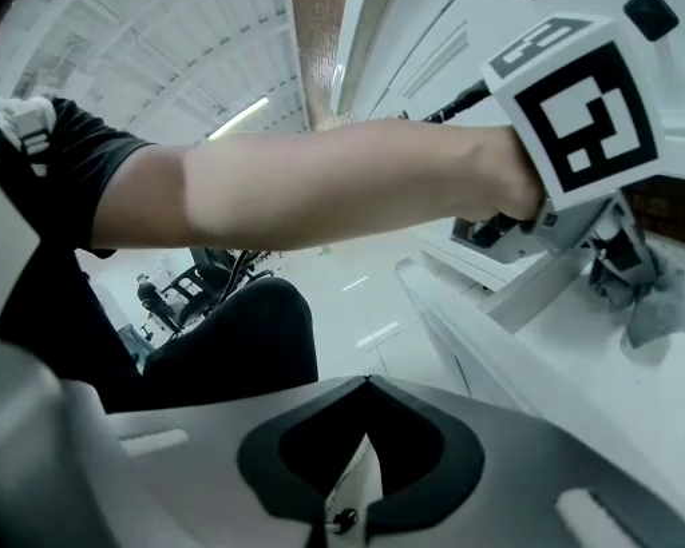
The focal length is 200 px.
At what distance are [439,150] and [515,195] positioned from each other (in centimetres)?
4.8

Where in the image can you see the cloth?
[649,310]

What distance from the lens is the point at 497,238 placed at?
0.13 meters

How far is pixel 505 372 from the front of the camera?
0.178 ft

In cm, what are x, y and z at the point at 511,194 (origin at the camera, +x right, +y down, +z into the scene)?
(8.9, -4.4, 8.3)

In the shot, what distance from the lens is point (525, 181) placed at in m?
0.07

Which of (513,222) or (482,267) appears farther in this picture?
(482,267)

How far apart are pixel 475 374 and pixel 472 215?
0.338ft

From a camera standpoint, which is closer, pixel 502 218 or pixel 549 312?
pixel 502 218

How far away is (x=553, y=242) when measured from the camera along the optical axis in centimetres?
8.0

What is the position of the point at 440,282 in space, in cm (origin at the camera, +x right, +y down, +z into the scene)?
(6.1, 0.5, 11.7)

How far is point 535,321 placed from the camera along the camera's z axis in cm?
17.4

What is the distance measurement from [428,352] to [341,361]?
34.9 centimetres

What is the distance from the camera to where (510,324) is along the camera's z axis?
177 mm

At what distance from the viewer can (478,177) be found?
3.51 inches

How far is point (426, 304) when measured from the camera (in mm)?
114

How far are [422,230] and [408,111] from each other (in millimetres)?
386

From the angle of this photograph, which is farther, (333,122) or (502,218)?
(333,122)
